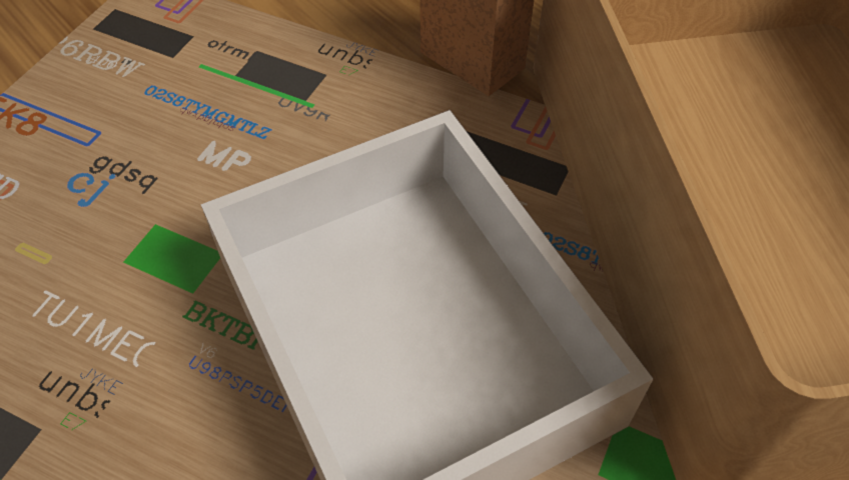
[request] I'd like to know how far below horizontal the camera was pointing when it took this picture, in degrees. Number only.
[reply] 54
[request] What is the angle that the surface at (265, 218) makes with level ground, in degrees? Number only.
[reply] 90
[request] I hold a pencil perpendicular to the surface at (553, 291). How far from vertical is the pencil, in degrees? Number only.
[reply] 90
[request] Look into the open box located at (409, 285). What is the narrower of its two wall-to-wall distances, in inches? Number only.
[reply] 4
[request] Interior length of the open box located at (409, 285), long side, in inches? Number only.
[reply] 5
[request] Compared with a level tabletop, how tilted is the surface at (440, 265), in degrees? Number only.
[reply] 0
